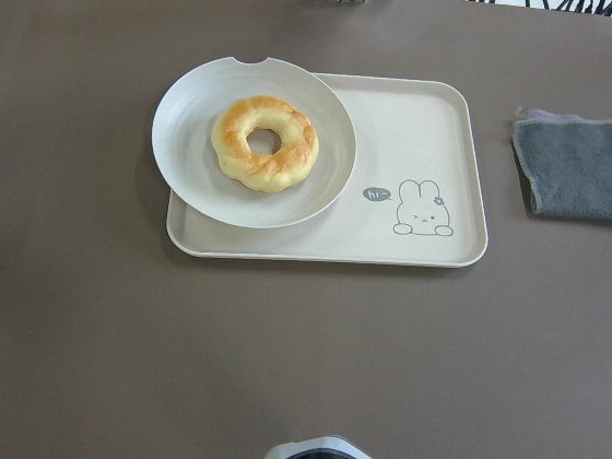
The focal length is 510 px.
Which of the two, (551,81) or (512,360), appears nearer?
(512,360)

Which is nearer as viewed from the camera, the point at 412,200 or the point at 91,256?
the point at 91,256

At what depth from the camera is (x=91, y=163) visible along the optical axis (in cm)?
49.8

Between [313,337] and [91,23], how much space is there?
1.414 ft

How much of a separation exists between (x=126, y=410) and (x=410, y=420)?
23.5 cm

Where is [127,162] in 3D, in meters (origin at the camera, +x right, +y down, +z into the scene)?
(-0.178, -0.067, 0.503)

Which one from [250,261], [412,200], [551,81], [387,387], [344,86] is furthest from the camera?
[551,81]

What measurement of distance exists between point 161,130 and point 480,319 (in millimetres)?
348

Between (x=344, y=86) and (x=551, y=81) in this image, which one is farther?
(x=551, y=81)

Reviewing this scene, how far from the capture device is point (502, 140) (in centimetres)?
56.3

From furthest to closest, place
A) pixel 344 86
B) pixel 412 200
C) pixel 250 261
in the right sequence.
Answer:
pixel 344 86 → pixel 412 200 → pixel 250 261

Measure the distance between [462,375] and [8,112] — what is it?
0.512 metres

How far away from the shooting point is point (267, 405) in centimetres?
42.0

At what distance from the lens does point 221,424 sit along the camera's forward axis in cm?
41.0

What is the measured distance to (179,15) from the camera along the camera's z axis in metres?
0.591

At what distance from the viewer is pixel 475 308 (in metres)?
0.476

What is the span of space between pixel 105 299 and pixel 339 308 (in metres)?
0.208

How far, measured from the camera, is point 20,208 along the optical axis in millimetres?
470

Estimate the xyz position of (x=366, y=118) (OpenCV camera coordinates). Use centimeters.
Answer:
(6.5, -12.0, 55.4)

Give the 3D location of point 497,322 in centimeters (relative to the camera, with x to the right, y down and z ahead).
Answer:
(17.7, 8.6, 47.2)

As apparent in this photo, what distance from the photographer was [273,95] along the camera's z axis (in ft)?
1.781

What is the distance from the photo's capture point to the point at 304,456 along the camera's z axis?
0.675ft

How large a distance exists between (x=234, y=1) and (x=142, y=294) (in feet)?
1.217
